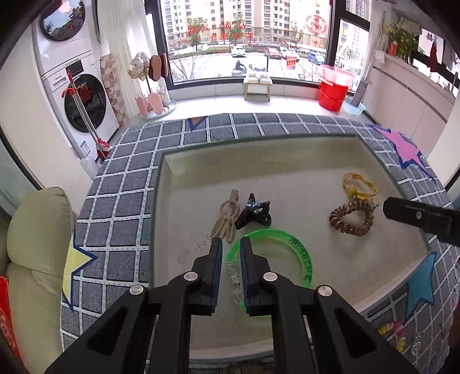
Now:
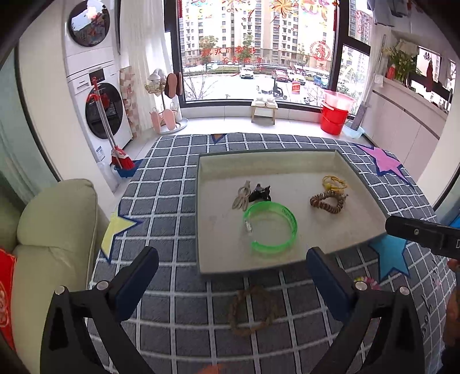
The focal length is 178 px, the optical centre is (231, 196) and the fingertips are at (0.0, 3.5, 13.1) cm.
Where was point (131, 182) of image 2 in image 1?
[87, 197]
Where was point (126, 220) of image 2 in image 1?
[82, 254]
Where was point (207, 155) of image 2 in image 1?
[176, 151]
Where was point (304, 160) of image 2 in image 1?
[315, 150]
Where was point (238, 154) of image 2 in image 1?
[221, 147]
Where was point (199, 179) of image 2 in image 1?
[160, 191]
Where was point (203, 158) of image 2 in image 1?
[170, 157]
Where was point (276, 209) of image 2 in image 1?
[279, 238]
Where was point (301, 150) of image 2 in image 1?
[310, 135]
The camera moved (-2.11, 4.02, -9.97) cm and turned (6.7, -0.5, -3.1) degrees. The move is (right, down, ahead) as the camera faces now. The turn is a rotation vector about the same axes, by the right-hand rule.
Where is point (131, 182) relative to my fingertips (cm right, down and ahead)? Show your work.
In image 1: (87, 197)
Lens distortion: too large to triangulate
Estimated depth ≈ 30.2 cm
Right of the camera ≈ -19.3 cm
Down from the camera ≈ -2.7 cm
From the fingertips = (right, down, depth) - fingertips = (-19.3, -2.7, 30.2) - (0.0, 3.5, 13.1) = (-19.3, -6.2, 17.1) cm
Between the fingers? no
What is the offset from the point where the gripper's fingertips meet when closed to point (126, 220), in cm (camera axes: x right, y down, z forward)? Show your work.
In image 1: (82, 254)
Lens distortion: too large to triangulate
Estimated depth ≈ 24.6 cm
Right of the camera ≈ -16.8 cm
Down from the camera ≈ 3.8 cm
From the fingertips = (right, down, depth) - fingertips = (-16.8, 3.8, 24.6) - (0.0, 3.5, 13.1) = (-16.8, 0.3, 11.5) cm
Between the fingers? no
